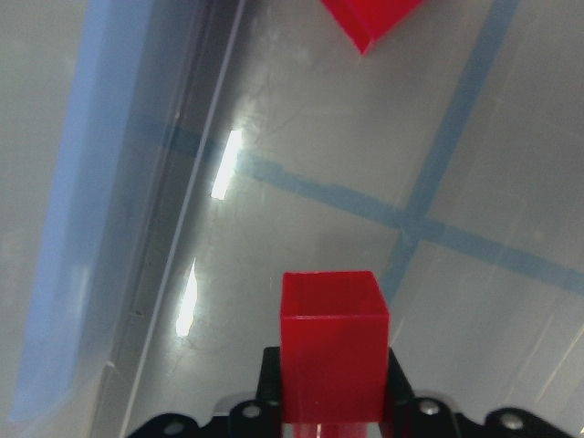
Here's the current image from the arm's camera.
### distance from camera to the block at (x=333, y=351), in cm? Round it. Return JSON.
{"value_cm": 13}

